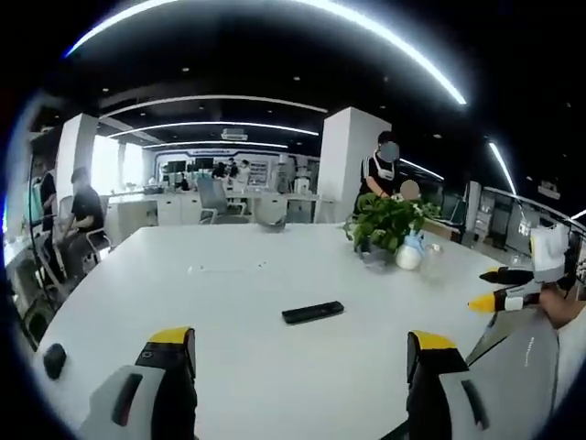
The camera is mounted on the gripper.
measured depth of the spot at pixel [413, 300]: 0.50 metres
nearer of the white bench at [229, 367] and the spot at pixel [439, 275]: the white bench at [229, 367]
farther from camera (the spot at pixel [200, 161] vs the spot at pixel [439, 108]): the spot at pixel [200, 161]
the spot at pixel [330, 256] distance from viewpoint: 0.81 metres
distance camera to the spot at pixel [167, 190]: 2.86 metres
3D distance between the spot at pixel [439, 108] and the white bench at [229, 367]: 3.77 metres
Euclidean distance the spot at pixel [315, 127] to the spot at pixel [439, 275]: 4.74 metres
